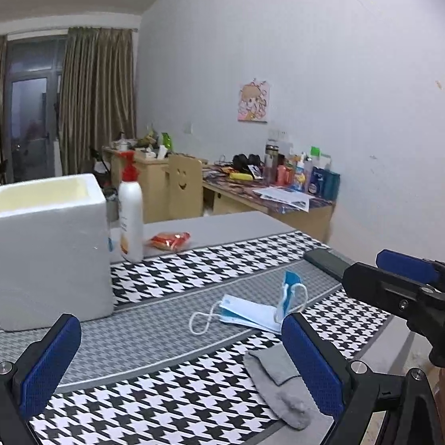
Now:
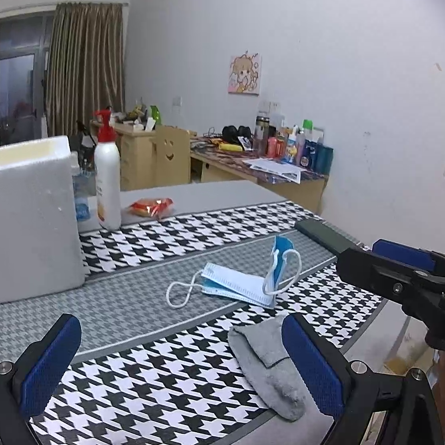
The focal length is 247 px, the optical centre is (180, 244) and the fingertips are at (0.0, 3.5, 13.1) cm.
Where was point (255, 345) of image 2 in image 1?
[267, 366]
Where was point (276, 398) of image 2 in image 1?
[285, 410]
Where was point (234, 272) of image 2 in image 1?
[248, 302]
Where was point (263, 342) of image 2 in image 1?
[274, 363]
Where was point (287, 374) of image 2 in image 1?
[295, 388]
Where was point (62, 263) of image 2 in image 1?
[92, 294]
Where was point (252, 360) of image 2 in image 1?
[265, 378]
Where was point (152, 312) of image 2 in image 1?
[176, 339]
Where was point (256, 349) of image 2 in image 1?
[268, 370]
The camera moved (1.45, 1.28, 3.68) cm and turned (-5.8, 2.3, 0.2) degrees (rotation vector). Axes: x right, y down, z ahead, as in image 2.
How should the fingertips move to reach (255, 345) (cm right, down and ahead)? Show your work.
Match in image 1: (267, 366)
Lens distortion: too large to triangulate
Depth by eye ≈ 21.2 cm
Right of the camera ≈ 7.1 cm
Down from the camera ≈ 9.6 cm
From the fingertips = (right, down, depth) - fingertips = (7.1, 9.6, 21.2) - (0.0, 3.5, 13.1) = (7.1, 6.1, 8.1) cm
Between the fingers? no
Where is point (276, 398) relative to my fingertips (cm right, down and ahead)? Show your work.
Match in image 1: (285, 410)
Lens distortion: too large to triangulate
Depth by eye ≈ 16.6 cm
Right of the camera ≈ 8.0 cm
Down from the camera ≈ 13.0 cm
From the fingertips = (right, down, depth) - fingertips = (8.0, 13.0, 16.6) - (0.0, 3.5, 13.1) = (8.0, 9.5, 3.5) cm
Between the fingers? no
